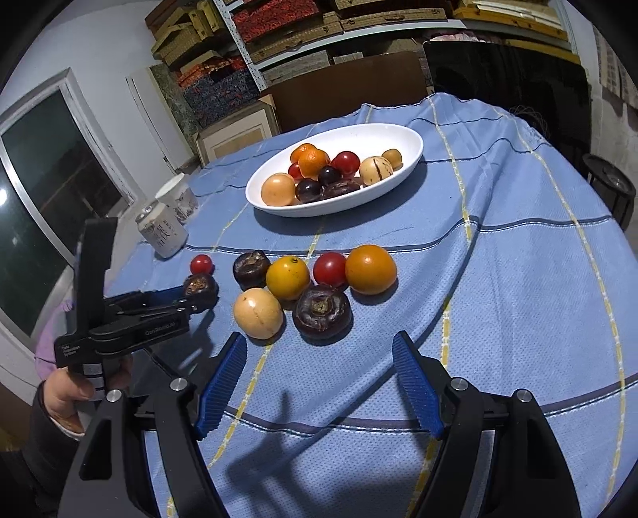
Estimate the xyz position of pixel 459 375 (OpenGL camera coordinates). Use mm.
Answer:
(87, -65, -125)

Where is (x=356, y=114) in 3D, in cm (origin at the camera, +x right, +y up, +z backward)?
(9.3, 41.1, -54.2)

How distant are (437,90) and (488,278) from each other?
1.17m

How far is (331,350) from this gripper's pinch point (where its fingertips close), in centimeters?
4.9

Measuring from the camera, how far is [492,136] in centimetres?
27.7

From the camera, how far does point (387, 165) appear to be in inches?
9.89

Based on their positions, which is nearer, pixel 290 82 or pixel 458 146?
pixel 458 146

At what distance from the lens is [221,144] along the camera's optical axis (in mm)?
1347

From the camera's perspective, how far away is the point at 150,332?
0.15 meters

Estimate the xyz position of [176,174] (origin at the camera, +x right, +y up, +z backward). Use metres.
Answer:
(-0.973, 0.653, -1.352)

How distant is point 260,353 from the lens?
0.624 ft

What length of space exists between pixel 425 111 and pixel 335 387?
515 millimetres

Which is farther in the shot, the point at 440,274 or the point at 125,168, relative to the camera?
the point at 125,168

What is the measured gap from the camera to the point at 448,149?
30.1 cm

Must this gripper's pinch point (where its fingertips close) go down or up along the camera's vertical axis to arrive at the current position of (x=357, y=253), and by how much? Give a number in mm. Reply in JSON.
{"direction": "up", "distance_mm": 50}

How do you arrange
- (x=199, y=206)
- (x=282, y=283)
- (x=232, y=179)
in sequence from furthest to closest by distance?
(x=232, y=179)
(x=199, y=206)
(x=282, y=283)

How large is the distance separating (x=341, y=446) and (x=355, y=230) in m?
0.20

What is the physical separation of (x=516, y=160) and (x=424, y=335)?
275mm

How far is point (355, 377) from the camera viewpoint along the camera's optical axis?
0.15 m

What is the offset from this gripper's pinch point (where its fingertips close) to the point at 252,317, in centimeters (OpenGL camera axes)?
(-5.2, 0.2, -4.8)

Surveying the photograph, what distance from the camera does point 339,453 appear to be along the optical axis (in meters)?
0.12

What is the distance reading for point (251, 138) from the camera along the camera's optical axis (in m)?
1.28

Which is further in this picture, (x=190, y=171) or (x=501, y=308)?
(x=190, y=171)

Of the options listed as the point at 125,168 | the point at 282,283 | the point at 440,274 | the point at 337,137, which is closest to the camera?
the point at 440,274

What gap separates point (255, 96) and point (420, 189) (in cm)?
146.4

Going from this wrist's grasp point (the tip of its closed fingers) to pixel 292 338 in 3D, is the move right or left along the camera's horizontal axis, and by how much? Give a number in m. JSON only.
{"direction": "left", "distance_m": 0.024}

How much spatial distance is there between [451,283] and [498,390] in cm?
8.4
